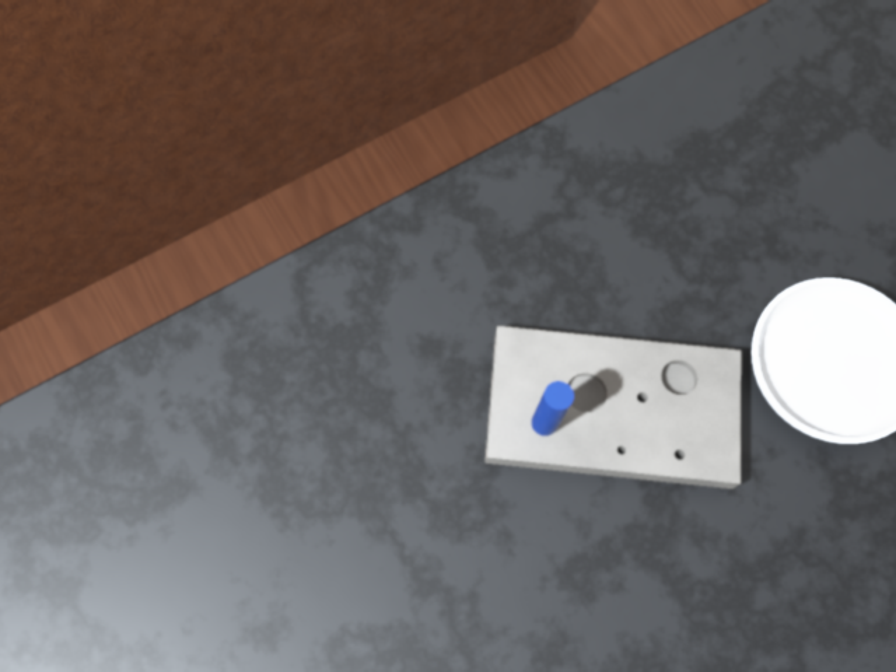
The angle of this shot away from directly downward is 19 deg.
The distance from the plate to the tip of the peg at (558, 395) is 5.3 centimeters.
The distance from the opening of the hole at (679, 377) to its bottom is 0.7 centimeters.
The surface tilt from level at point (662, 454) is 0 deg.
